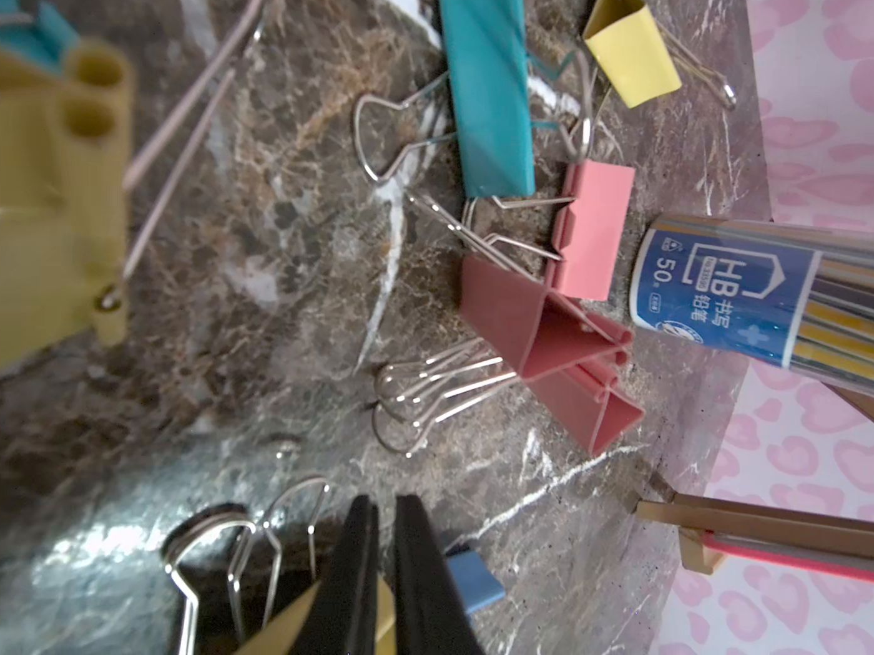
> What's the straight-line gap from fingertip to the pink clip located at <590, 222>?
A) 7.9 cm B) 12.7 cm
B)
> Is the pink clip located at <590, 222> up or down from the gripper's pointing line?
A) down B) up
B)
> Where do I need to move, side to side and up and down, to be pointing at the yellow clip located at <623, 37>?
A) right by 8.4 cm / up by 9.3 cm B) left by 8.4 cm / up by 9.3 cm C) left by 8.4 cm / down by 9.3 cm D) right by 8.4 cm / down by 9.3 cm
A)
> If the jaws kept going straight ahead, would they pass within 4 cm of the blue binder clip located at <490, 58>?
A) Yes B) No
B)
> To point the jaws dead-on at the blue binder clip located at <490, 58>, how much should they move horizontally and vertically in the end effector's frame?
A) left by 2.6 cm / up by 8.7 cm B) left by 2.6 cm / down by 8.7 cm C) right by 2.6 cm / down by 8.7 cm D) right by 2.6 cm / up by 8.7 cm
D)
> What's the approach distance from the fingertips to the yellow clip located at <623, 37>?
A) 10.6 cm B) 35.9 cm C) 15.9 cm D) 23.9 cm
A)
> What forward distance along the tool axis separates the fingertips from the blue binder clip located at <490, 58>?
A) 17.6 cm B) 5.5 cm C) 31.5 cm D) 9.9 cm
B)
